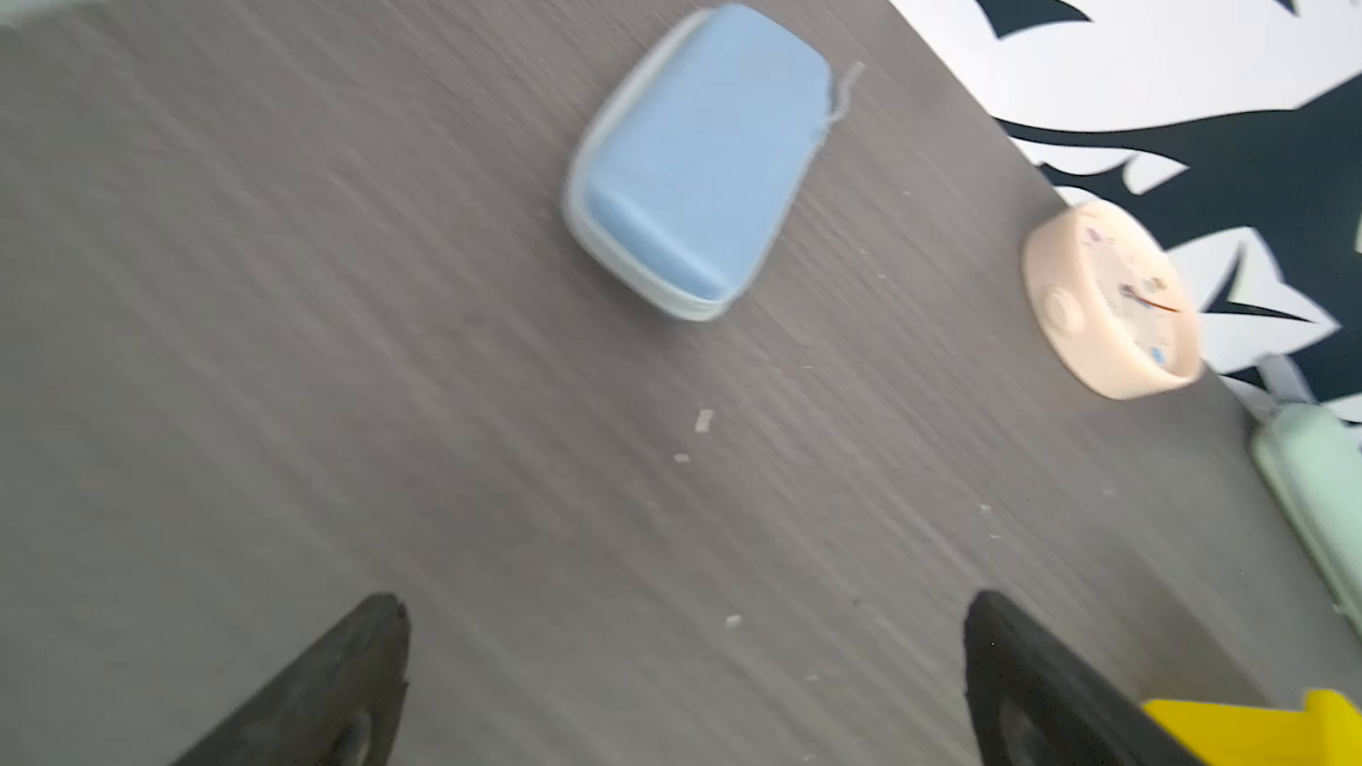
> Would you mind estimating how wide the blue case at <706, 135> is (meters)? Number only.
0.084
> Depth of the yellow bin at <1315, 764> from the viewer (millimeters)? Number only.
215
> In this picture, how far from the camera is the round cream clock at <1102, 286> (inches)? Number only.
14.6
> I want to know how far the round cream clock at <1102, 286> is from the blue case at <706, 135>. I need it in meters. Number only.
0.302
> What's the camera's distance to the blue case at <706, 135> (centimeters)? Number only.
23.5
